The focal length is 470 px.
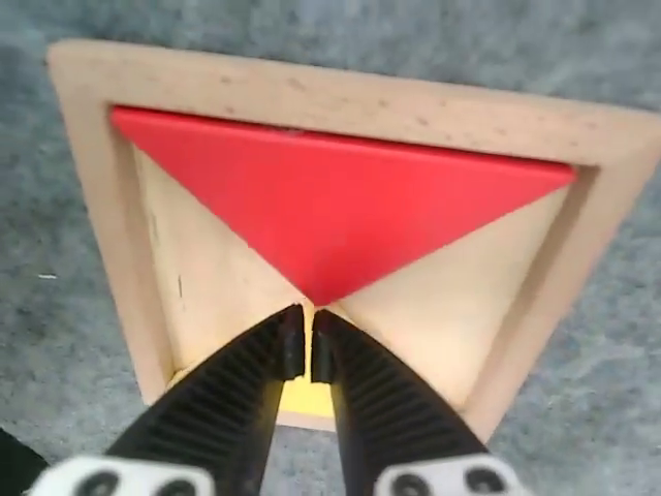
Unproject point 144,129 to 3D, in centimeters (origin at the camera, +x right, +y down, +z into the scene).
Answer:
(-4.2, -2.7, 11.0)

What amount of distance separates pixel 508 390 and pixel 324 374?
0.08m

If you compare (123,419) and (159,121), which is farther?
(123,419)

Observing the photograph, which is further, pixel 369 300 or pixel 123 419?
pixel 123 419

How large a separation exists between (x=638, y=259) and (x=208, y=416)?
12.3cm

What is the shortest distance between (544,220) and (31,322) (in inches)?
6.73

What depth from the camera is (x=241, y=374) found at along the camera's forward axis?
0.332ft

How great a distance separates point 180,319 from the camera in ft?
0.52

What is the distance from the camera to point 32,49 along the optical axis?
0.357ft

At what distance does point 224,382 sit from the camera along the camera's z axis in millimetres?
98

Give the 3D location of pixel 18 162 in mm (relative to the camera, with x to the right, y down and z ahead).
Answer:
(-83, -22, 127)

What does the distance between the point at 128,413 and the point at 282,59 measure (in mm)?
163

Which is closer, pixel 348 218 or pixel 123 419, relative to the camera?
pixel 348 218

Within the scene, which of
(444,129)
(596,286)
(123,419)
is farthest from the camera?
(123,419)

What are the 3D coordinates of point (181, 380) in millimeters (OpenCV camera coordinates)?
(-30, 28, 97)

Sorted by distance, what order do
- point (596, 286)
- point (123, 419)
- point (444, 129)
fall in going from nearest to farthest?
1. point (444, 129)
2. point (596, 286)
3. point (123, 419)

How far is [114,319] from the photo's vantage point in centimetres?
16.3

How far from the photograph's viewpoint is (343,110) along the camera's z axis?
10.3 centimetres

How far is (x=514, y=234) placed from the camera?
12.8 centimetres

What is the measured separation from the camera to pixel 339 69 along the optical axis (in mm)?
108

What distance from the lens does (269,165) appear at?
0.11 metres

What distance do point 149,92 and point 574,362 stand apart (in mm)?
154

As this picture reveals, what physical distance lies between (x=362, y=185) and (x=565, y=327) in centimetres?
8.6
